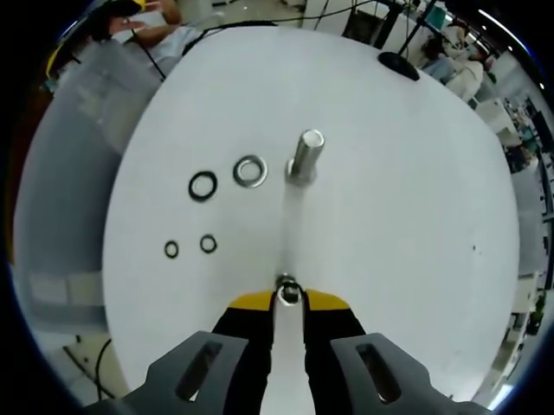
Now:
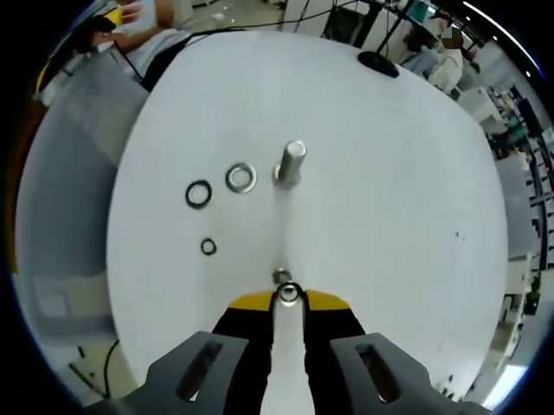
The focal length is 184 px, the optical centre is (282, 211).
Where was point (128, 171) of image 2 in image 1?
[133, 159]
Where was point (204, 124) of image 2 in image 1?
[215, 115]
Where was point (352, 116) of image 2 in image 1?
[371, 114]
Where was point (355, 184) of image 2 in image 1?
[372, 185]
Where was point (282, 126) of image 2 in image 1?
[297, 120]
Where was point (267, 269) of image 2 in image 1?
[271, 269]
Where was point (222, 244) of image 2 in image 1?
[224, 241]
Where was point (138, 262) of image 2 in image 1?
[134, 254]
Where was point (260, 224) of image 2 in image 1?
[268, 222]
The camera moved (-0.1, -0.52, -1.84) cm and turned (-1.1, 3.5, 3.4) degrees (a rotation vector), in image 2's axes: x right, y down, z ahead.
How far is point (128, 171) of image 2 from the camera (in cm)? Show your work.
Same point in image 1: (133, 159)
Lens distortion: too large to triangulate
Estimated depth ≈ 18.7 cm
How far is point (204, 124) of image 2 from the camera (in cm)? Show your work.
Same point in image 1: (215, 115)
Lens distortion: too large to triangulate
Estimated depth ≈ 21.0 cm
